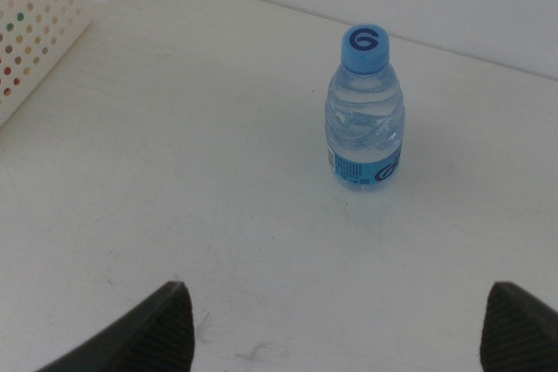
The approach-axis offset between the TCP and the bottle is 24.9 cm.
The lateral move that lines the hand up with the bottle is 3.2 cm right.
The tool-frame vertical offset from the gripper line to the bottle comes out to 1.4 cm up.
